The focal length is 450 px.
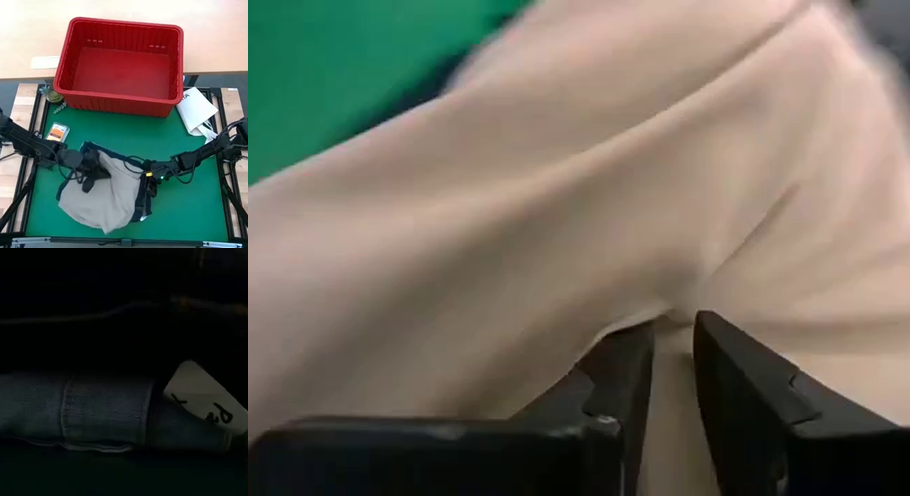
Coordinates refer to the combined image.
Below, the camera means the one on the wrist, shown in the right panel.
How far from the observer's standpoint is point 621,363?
0.07 metres

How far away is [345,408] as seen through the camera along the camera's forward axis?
3.79 inches

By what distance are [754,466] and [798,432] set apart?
1.6cm

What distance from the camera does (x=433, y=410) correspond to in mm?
99

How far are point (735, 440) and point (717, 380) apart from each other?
0.01 m

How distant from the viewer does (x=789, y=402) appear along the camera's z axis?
59 millimetres

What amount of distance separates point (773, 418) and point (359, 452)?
4.8 centimetres

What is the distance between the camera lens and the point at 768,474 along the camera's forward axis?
0.06 meters

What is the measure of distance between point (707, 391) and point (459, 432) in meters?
0.06

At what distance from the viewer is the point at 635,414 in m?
0.07

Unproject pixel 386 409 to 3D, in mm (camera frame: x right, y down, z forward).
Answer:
(-41, 34, 98)

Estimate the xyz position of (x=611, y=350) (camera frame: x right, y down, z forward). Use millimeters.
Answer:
(6, 18, 79)

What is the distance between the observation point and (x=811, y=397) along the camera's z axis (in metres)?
0.06

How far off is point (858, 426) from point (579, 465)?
1.53 inches

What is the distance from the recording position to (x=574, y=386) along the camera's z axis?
0.07 m

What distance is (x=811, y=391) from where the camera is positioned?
6.2 centimetres

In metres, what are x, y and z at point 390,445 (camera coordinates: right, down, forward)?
(-0.015, 0.016, 0.037)
